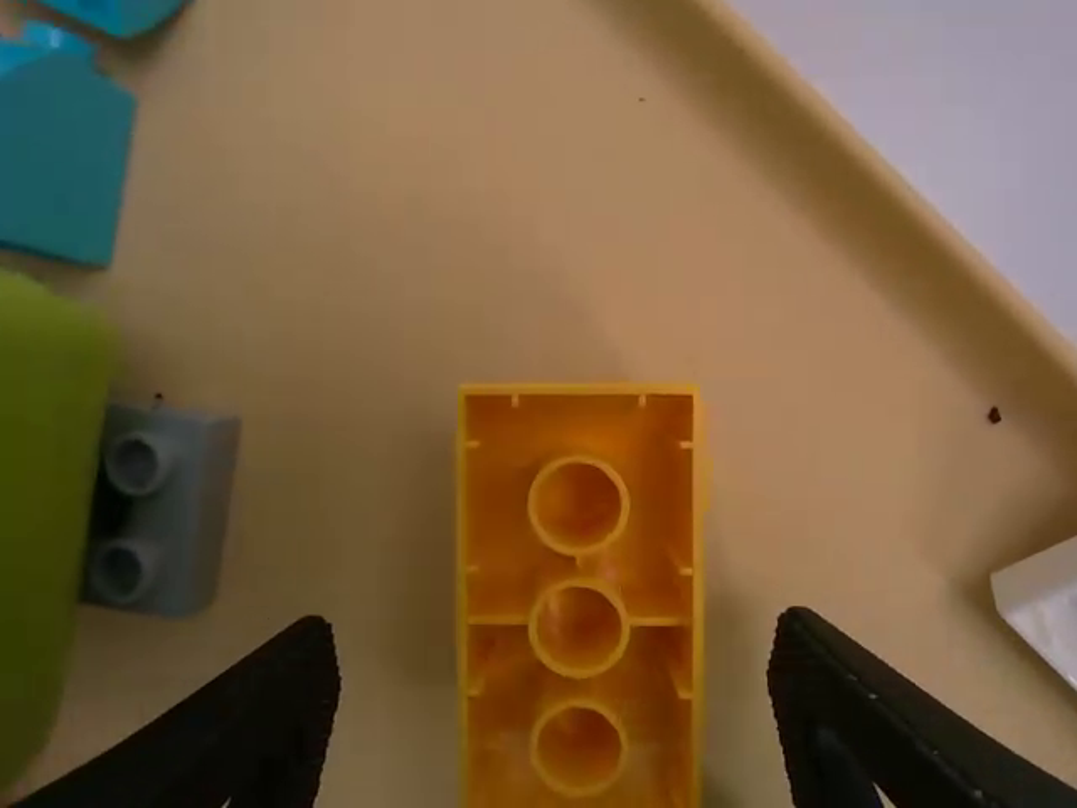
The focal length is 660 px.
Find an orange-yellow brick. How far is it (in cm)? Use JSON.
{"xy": [579, 504], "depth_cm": 9.0}
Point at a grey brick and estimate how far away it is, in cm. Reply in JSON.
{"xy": [180, 504], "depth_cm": 10.4}
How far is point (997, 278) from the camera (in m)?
0.106
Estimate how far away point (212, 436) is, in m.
0.106
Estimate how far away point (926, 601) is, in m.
0.107
